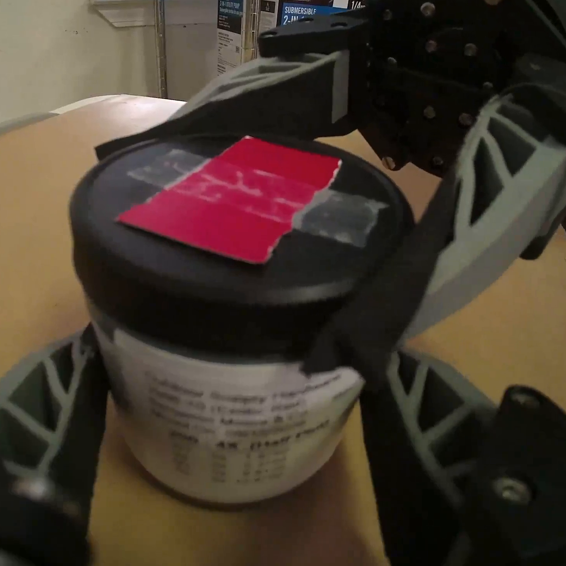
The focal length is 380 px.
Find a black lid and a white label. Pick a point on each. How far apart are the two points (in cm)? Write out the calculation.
Black lid: at (171, 292), depth ≈ 5.9 cm
White label: at (220, 430), depth ≈ 7.5 cm
Difference across the image ≈ 3.2 cm
Depth difference = 7.5 - 5.9 = 1.6 cm
Total distance = sqrt(difference across the image^2 + depth difference^2) = sqrt(3.2^2 + 1.6^2) = 3.6 cm
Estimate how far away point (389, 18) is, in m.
0.132
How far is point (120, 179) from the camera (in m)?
0.084
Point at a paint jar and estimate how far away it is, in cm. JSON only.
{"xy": [206, 334], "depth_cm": 6.2}
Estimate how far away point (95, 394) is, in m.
0.089
